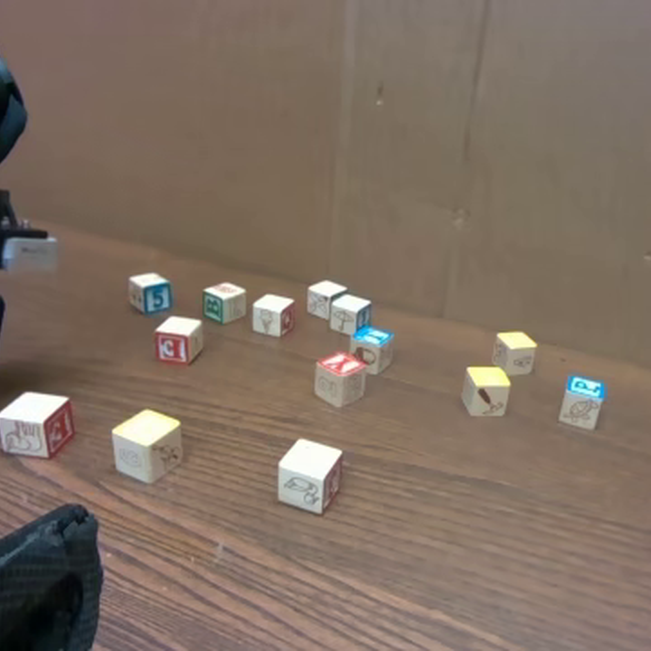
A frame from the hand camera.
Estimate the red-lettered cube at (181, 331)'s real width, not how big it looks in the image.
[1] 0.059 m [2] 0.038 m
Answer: 2
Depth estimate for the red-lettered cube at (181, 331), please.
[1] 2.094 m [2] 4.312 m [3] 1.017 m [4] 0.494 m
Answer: 4
